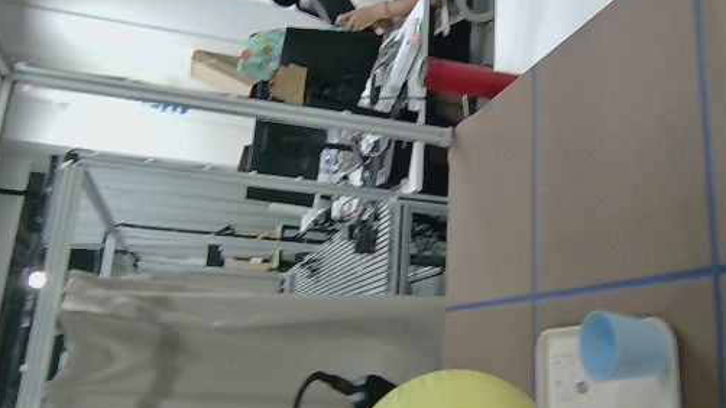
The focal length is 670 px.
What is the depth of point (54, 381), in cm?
169.6
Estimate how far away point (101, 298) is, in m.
1.764
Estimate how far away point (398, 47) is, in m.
2.490
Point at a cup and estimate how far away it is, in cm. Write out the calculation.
Pixel: (621, 346)
Opposite edges: (579, 346), (673, 346)
Size in pixels = 673 - 579 = 94 px
Real size: about 10.3 cm
Depth = focal length * real size / size in pixels = 670 * 10.3 / 94 = 73.4 cm
